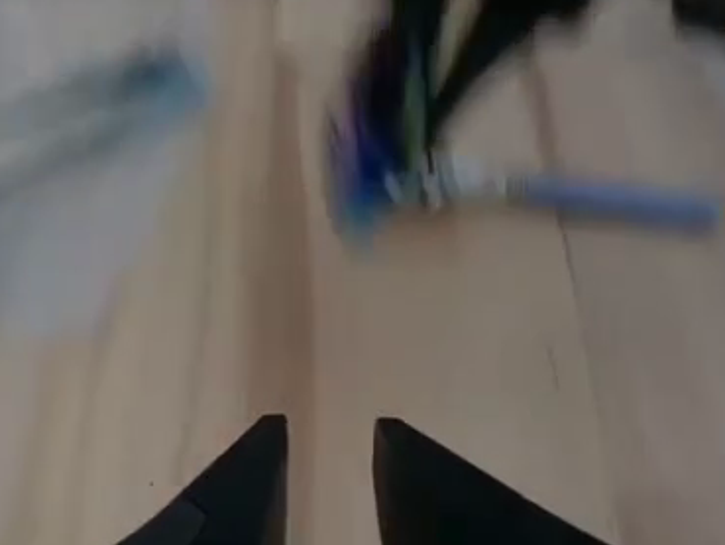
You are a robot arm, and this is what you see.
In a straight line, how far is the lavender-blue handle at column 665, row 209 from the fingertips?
26 cm.
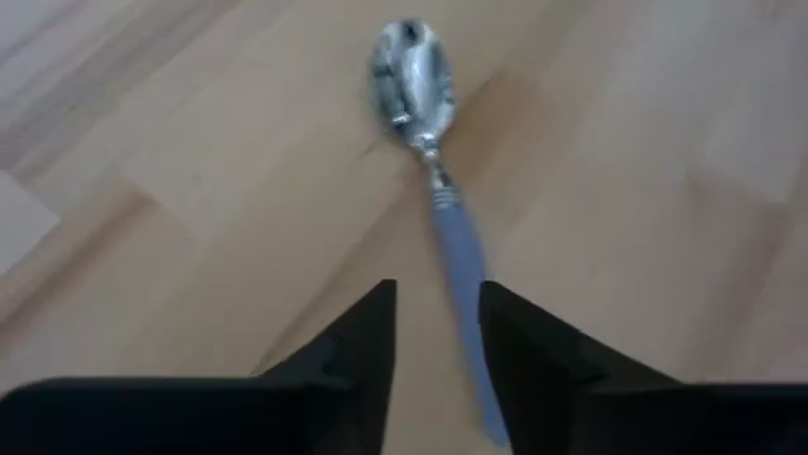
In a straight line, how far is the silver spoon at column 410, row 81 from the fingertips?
10 cm.
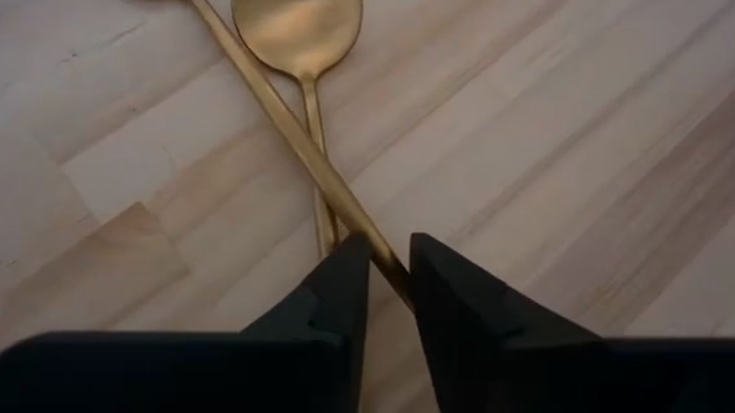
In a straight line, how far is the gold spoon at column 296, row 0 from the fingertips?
8 cm.
